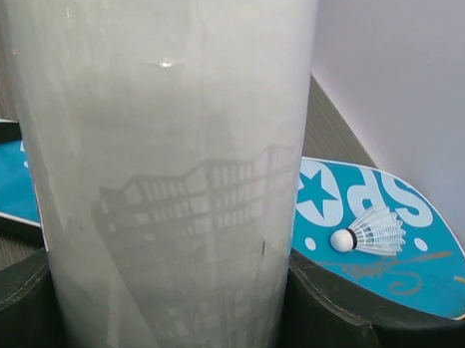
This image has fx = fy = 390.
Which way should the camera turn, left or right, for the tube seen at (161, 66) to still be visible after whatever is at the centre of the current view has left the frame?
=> left
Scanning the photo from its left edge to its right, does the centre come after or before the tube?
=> after
